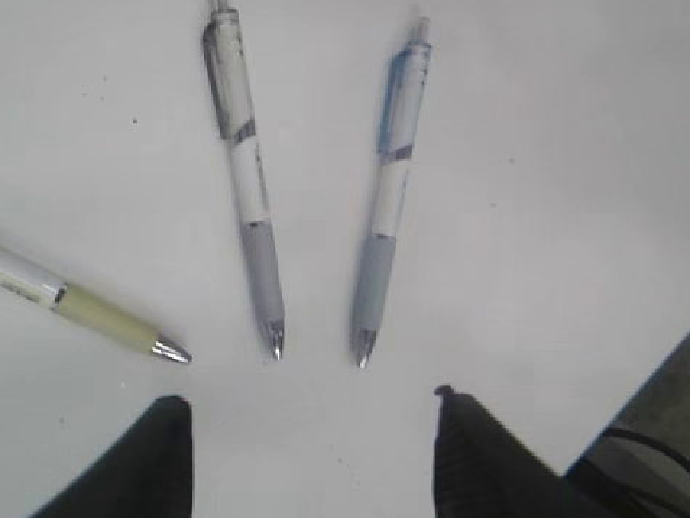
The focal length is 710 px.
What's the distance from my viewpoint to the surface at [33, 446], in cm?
26.3 cm.
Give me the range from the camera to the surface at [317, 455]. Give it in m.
0.301 m.
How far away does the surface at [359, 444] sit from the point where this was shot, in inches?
12.1 in.
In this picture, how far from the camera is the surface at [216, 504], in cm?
28.7 cm.
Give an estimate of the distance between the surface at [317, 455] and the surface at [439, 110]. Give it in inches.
6.2 in.
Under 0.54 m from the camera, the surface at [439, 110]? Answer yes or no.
Yes.
